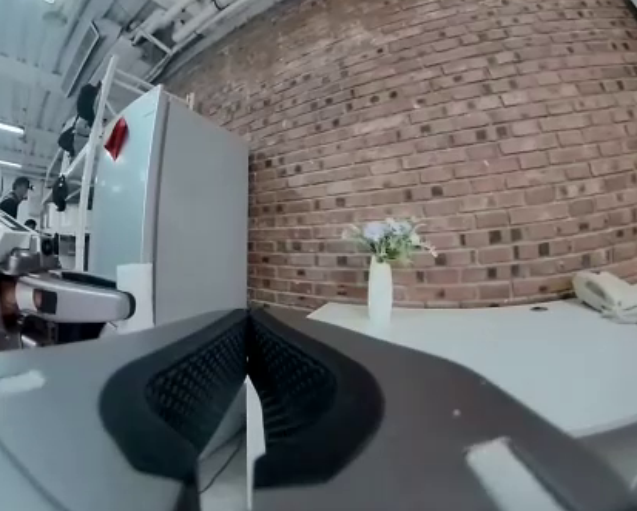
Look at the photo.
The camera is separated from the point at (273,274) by 110.3 centimetres.
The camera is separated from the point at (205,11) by 86.9 centimetres.
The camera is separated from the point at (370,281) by 76.2 centimetres.
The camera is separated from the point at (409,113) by 82.3 centimetres.
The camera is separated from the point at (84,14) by 62.3 centimetres.
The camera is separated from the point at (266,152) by 107.9 centimetres.
